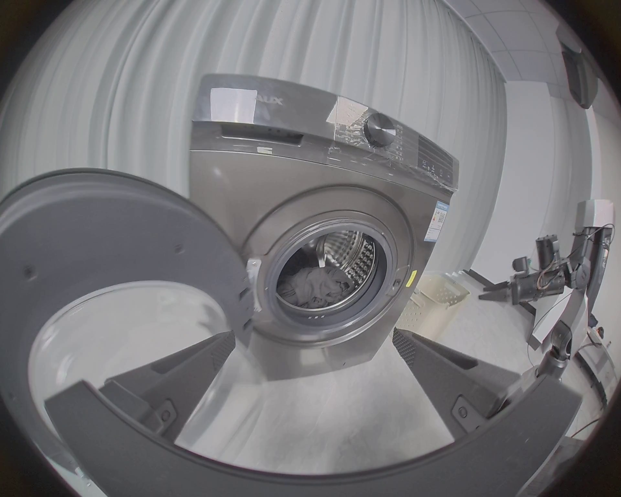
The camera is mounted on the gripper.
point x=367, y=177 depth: 28.1cm
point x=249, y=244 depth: 28.8cm
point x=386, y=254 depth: 38.3cm
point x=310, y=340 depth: 45.6cm
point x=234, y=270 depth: 22.1cm
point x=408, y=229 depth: 36.7cm
